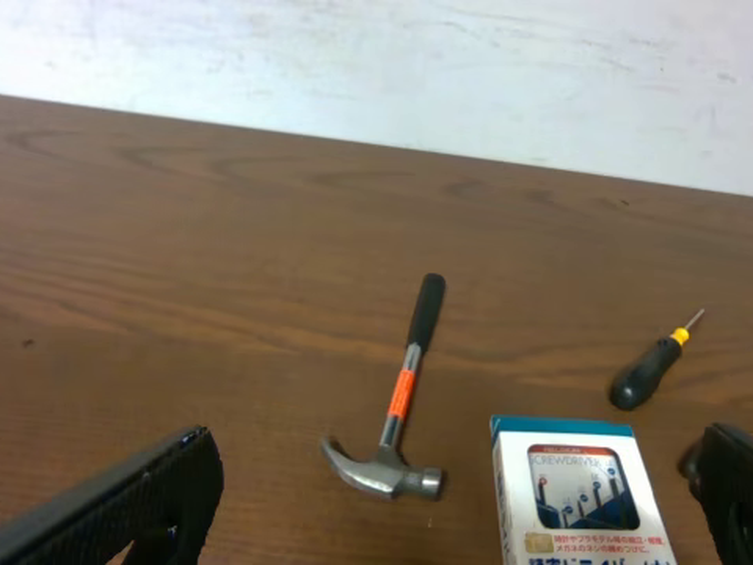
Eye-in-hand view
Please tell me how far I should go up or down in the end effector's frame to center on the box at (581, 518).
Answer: Down: 5.1 in
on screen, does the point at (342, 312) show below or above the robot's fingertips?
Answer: Above
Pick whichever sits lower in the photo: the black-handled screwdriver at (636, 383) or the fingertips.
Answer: The fingertips
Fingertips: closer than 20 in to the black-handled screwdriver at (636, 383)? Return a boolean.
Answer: True
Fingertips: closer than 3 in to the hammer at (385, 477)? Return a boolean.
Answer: False
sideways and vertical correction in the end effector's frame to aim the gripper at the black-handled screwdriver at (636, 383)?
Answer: Right: 4.5 in, then down: 4.7 in
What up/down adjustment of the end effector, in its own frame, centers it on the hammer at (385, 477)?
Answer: Down: 4.9 in
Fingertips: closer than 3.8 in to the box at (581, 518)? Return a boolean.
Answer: False
